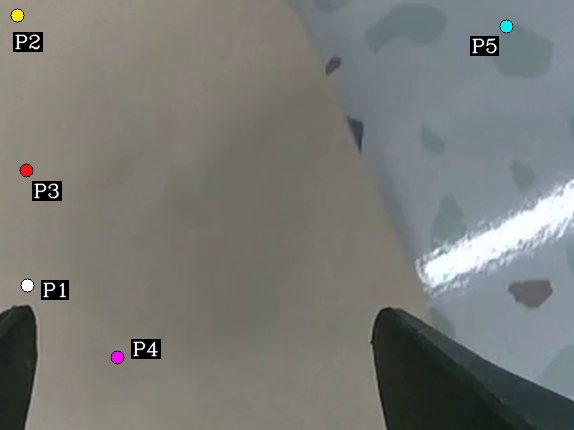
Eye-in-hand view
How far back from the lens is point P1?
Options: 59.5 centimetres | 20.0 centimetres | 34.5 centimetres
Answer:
20.0 centimetres
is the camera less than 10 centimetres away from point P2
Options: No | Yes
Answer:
No
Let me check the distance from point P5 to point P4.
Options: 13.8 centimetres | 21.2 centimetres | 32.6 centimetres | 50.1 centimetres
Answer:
13.8 centimetres
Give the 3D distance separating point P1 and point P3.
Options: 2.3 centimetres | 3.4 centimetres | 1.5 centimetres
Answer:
3.4 centimetres
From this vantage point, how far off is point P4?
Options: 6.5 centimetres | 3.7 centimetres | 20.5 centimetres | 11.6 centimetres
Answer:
20.5 centimetres
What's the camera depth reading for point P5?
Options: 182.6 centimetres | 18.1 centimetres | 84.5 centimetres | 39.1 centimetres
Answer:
18.1 centimetres
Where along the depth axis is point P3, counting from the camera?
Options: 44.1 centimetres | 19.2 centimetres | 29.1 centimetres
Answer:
19.2 centimetres
